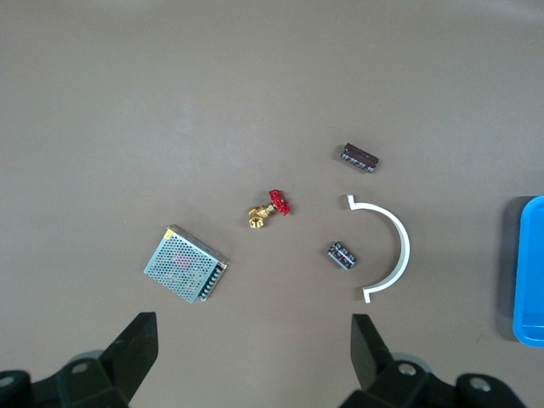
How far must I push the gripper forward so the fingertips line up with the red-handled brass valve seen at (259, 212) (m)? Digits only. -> 0.428
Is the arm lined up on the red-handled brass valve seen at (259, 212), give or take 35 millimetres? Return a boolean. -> True
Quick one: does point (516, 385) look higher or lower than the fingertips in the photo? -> Lower
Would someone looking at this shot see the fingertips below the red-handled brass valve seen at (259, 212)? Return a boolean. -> True
